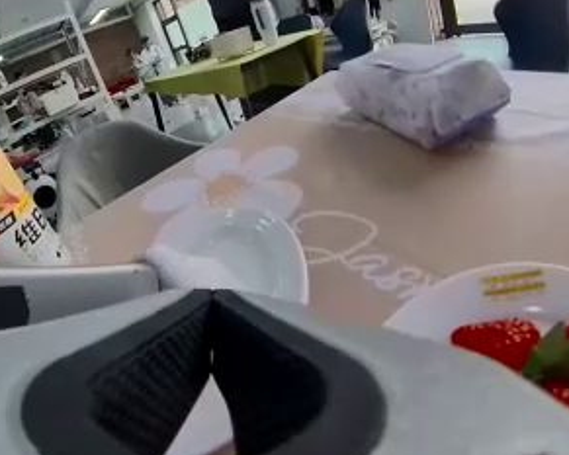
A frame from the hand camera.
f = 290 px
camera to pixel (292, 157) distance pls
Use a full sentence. Pixel (292, 157) sits 30.2 cm from the camera.
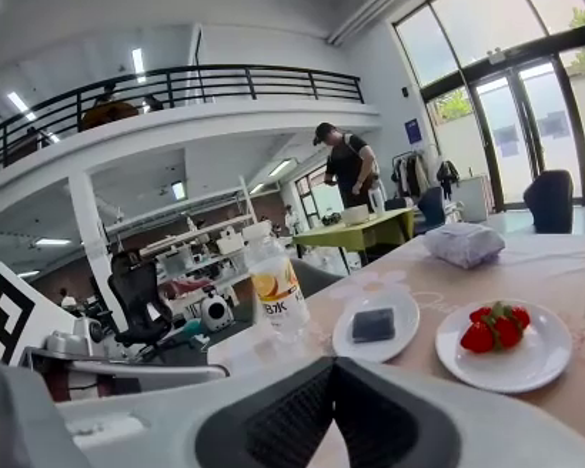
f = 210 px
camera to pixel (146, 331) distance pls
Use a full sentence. Pixel (146, 331) sits 169.0 cm from the camera.
